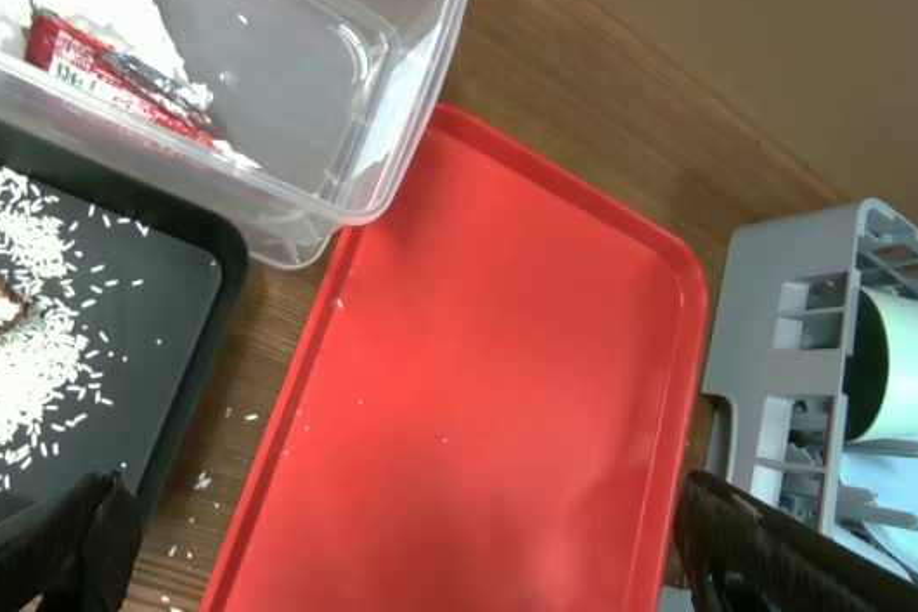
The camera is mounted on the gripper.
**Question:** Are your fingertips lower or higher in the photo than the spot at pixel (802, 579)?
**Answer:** higher

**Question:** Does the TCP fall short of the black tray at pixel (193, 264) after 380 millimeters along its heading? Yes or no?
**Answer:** no

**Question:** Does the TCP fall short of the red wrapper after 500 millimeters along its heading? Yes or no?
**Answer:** no

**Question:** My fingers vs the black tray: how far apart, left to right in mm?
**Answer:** 121 millimeters left

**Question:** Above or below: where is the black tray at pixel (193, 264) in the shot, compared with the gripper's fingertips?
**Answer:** above

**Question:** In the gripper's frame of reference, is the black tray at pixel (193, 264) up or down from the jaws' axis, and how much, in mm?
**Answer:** 48 millimeters down

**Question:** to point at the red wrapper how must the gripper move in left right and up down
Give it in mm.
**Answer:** 166 millimeters left, 63 millimeters up

